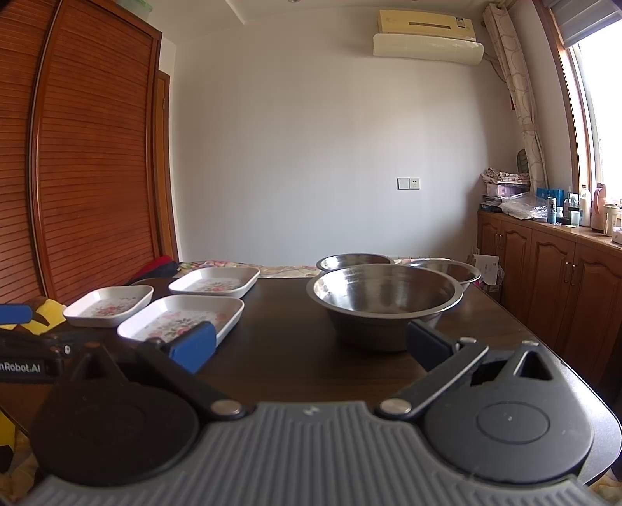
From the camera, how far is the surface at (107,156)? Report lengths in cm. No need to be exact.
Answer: Roughly 90 cm.
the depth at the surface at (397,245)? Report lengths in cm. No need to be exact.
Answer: Roughly 217 cm.
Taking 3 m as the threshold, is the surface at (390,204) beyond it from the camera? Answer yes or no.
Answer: No.
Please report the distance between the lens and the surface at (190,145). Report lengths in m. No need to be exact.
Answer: Roughly 2.19 m.
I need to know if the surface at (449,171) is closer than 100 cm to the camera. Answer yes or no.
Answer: No.
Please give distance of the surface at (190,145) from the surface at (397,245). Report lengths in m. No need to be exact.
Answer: Roughly 1.92 m.
